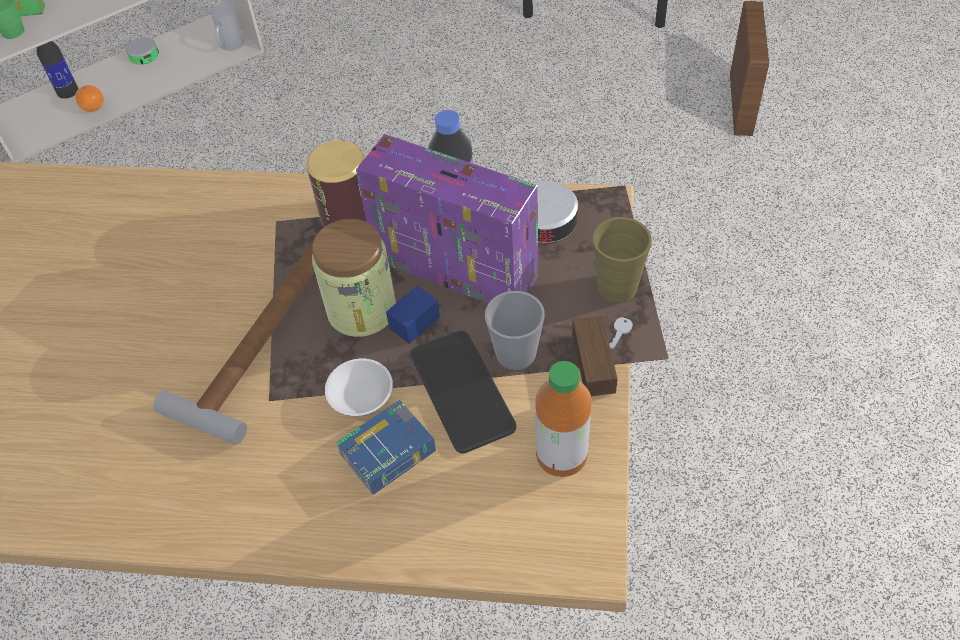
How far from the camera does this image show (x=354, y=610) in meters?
1.88

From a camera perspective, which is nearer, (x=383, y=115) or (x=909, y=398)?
(x=909, y=398)

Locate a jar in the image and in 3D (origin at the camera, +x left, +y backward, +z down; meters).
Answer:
(353, 276), at (0.143, -1.133, -0.049)

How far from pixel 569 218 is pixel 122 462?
613 millimetres

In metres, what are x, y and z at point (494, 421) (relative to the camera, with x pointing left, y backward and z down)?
(-0.016, -1.136, 0.115)

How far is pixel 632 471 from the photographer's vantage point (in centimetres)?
202.3

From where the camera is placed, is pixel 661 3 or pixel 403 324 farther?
pixel 661 3

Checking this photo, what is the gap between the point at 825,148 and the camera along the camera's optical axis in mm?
2535

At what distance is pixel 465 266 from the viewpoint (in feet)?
3.96

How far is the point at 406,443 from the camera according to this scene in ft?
3.61

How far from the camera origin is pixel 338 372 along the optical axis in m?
1.17

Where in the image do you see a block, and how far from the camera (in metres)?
(413,314), 1.199 metres

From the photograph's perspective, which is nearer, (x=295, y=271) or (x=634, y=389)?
(x=295, y=271)

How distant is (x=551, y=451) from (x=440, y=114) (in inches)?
17.45

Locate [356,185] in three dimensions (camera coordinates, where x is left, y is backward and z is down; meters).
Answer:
(0.155, -1.257, -0.169)

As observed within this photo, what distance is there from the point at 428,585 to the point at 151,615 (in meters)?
1.07

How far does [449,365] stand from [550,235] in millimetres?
228

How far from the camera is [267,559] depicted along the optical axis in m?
1.06

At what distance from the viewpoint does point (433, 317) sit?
1225 mm
